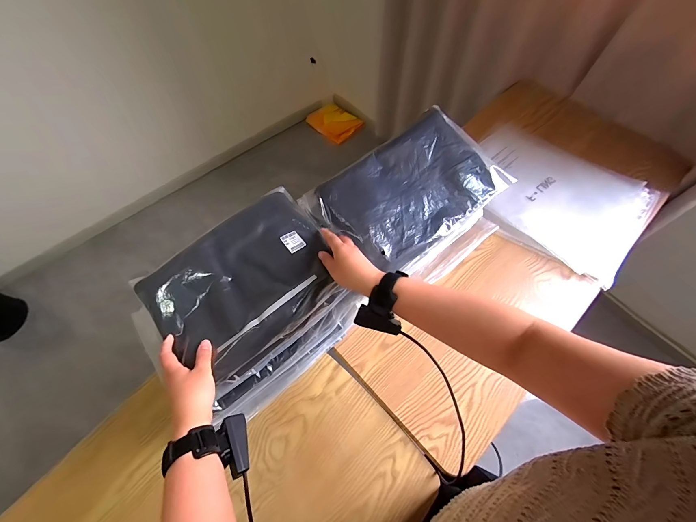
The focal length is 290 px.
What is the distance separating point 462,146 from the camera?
59.2 centimetres

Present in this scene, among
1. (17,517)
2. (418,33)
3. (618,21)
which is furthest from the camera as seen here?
(418,33)

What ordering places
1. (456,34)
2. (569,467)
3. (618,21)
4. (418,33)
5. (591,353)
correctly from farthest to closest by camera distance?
1. (418,33)
2. (456,34)
3. (618,21)
4. (591,353)
5. (569,467)

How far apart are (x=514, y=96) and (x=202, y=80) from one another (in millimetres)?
1853

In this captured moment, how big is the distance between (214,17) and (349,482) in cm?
237.2

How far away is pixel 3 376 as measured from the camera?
1424mm

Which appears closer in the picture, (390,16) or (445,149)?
(445,149)

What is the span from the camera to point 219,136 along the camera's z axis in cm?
211.1

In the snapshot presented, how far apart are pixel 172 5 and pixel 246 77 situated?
494 millimetres

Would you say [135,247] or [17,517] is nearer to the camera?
[17,517]

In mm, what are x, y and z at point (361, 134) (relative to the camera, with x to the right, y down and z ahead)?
(95, -907, 2100)

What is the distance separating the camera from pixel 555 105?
114.0 centimetres

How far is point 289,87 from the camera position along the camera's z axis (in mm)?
2054

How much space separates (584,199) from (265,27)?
198.5cm

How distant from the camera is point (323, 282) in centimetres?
48.0

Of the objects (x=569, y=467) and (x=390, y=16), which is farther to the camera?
(x=390, y=16)

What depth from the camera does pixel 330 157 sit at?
87.17 inches

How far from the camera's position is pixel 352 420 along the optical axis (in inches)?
23.83

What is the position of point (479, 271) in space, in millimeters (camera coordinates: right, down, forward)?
(341, 27, 758)

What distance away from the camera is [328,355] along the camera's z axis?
0.67 m

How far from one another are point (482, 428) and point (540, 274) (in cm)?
39.6

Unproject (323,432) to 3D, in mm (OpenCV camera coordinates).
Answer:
(-50, 349, 595)

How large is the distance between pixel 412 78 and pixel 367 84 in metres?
0.60
